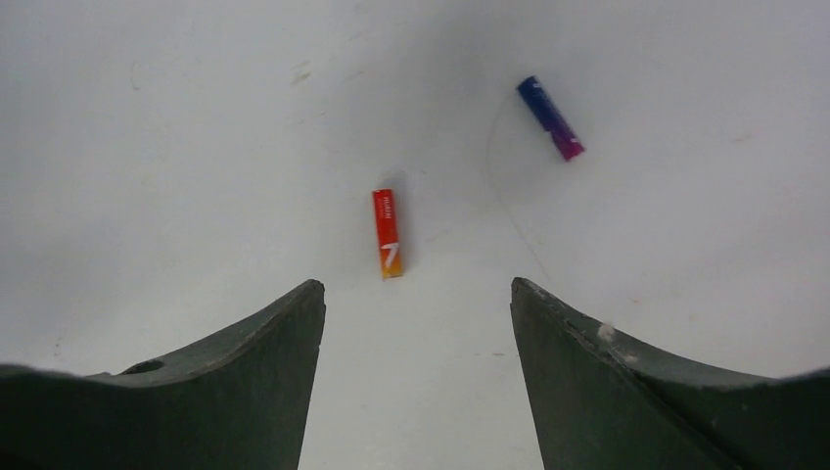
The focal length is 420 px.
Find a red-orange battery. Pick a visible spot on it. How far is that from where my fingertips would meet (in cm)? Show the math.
Where the fingertips would meet: at (417, 285), depth ≈ 14.9 cm
Red-orange battery: at (385, 196), depth ≈ 20.6 cm
Ahead = object depth - fingertip depth = 20.6 - 14.9 = 5.7 cm
Right of the fingertips ≈ -1.6 cm
Down from the fingertips ≈ -3.7 cm
Distance = sqrt(ahead^2 + right^2 + down^2) = sqrt(5.7^2 + (-1.6)^2 + (-3.7)^2) = 7.0 cm
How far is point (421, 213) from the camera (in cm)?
21.1
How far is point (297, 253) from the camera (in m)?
0.22
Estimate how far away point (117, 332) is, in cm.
23.0
